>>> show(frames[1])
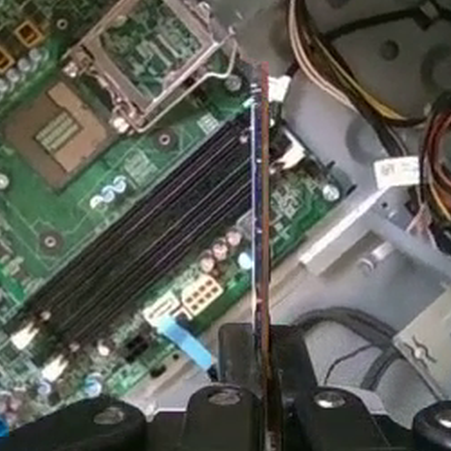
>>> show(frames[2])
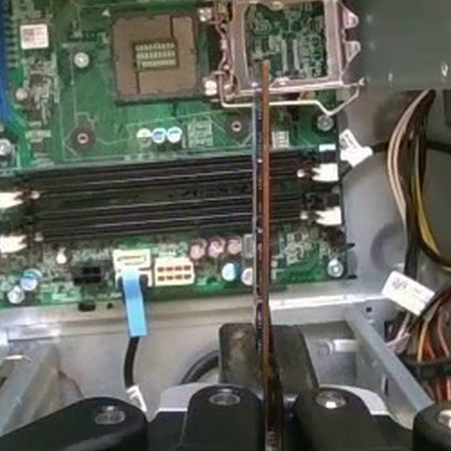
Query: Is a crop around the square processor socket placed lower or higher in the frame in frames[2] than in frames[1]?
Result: higher
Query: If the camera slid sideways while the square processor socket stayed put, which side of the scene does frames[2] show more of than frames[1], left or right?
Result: left
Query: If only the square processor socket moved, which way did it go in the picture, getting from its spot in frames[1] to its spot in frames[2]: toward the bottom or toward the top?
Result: toward the top
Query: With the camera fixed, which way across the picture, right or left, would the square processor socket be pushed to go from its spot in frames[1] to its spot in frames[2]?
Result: right
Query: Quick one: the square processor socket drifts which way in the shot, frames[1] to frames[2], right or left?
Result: right
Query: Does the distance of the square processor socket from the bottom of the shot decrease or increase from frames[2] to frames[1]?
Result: decrease
